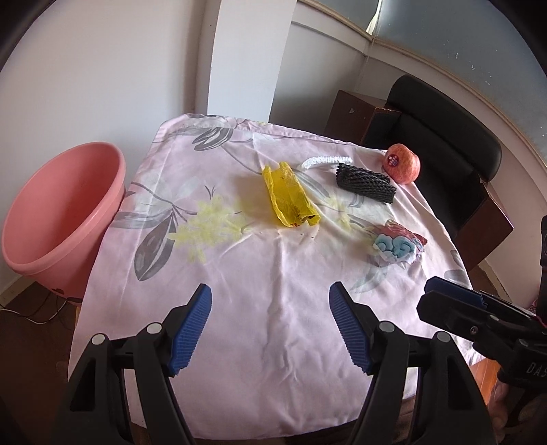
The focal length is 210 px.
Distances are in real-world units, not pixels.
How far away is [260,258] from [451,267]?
305 millimetres

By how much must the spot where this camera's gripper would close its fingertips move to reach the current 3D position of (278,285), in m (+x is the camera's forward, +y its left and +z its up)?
(0.052, -0.006, -0.013)

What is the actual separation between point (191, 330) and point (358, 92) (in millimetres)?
1778

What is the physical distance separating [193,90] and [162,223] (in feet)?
1.986

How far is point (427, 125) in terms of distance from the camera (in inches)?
31.75

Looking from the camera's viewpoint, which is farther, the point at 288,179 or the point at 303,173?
the point at 303,173

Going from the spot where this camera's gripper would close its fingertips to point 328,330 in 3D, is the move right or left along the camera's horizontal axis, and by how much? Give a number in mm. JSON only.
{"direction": "right", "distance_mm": 49}

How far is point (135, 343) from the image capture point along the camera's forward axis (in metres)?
0.060

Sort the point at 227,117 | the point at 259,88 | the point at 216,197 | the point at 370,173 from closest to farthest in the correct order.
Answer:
the point at 216,197 → the point at 370,173 → the point at 227,117 → the point at 259,88

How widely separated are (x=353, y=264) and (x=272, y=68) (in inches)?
27.50

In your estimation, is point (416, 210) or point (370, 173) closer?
point (370, 173)

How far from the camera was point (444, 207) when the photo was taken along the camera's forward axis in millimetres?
660

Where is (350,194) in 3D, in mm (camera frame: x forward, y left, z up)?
(302, -120, 57)

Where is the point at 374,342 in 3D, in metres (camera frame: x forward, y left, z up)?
(0.069, -0.041, -0.045)

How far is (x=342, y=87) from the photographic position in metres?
1.203

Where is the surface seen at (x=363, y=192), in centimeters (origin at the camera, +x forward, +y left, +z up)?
(29.5, -13.9, 6.0)

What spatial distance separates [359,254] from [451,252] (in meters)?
0.201

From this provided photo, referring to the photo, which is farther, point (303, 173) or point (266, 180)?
point (303, 173)

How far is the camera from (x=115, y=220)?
177mm

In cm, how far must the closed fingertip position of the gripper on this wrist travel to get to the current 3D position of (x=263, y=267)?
6.3

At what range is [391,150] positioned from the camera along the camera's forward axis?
0.342 metres

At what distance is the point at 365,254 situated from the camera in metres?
0.228

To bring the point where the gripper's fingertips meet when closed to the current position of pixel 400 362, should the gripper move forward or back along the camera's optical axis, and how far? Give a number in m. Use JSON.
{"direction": "back", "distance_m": 0.078}

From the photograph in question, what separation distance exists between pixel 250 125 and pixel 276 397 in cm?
40.1

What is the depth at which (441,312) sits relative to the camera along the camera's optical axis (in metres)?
0.080

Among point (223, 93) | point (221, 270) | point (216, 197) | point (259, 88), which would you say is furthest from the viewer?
point (259, 88)

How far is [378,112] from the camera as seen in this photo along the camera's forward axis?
0.665 metres
